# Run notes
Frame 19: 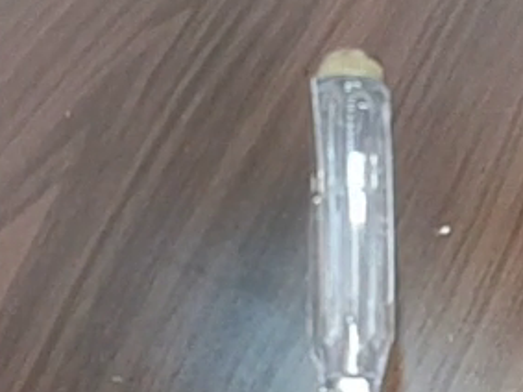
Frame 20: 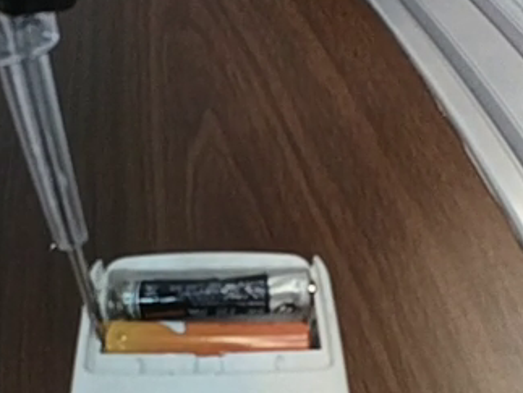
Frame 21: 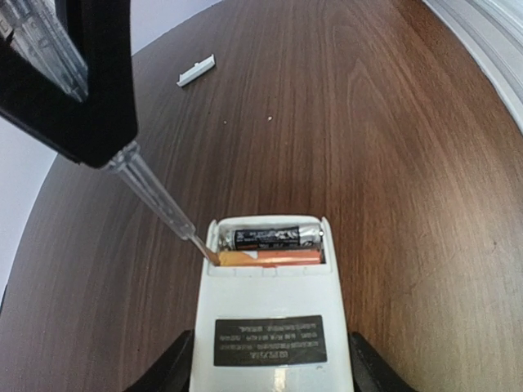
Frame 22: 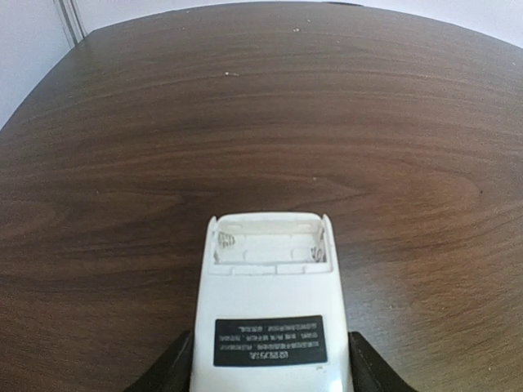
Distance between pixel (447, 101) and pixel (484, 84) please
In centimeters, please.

They're about 11.4 cm apart.

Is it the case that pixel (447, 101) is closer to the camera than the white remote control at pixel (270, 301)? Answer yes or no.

no

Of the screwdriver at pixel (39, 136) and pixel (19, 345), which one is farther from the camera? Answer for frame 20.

I think pixel (19, 345).

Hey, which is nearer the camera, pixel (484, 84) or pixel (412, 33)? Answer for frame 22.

Pixel (484, 84) is closer.

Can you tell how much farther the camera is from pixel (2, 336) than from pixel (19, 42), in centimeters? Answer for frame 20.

That's about 10.5 cm.

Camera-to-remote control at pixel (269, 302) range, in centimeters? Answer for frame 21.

Close to 9.3 cm.

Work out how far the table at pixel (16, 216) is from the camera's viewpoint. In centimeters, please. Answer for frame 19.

I'd estimate 19.2 cm.

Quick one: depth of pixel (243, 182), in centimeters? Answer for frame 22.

About 15.0 cm.

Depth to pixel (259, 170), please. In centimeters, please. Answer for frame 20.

19.3 cm.

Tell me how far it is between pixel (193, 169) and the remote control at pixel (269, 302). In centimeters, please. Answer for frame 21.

I'd say 13.7 cm.

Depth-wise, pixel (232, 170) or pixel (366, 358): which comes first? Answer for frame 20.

Pixel (366, 358) is closer.

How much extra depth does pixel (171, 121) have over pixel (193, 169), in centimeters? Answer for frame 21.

Around 5.8 cm, I think.

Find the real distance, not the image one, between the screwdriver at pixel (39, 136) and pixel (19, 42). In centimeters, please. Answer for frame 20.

I get 1.6 cm.

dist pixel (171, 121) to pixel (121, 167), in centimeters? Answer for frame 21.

Estimated: 21.5 cm.

